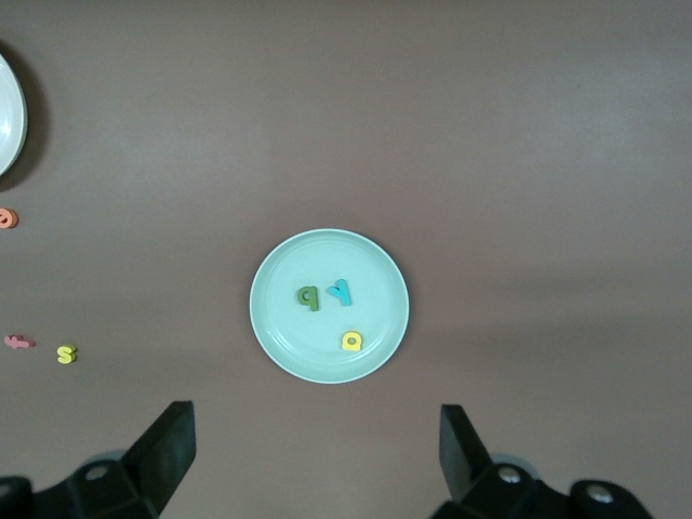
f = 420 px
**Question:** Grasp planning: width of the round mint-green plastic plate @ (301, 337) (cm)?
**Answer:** 19.8 centimetres.

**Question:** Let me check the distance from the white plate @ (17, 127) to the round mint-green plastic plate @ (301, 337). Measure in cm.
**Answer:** 43.5 centimetres.

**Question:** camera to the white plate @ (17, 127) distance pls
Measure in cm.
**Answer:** 50.7 centimetres.

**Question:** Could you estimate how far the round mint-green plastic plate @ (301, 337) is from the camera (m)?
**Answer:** 0.550 metres.

